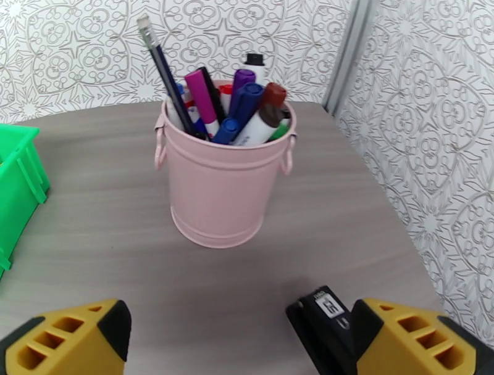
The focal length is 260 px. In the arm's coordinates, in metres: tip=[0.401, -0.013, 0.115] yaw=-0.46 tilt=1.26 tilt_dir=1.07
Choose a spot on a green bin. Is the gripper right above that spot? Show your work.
Green bin: pixel (25, 184)
Where the gripper would land: (232, 354)
Error right in the image: about -0.217 m
Error up in the image: about 0.108 m
Image right, in the arm's axes = (cos(yaw), sin(yaw)) = (cos(-0.46), sin(-0.46)) = (0.896, -0.444)
Image up, in the arm's axes = (-sin(yaw), cos(yaw)) = (0.444, 0.896)
Move = error right * image right + error up * image up = -0.217 * (0.896, -0.444) + 0.108 * (0.444, 0.896) = (-0.146, 0.193) m
Goal = tip + move = (0.401, -0.013) + (-0.146, 0.193) = (0.255, 0.180) m
Distance to move = sqrt((-0.146)^2 + 0.193^2) = 0.242 m
Lined up (within 0.02 m)? 0.242 >= 0.02, so no
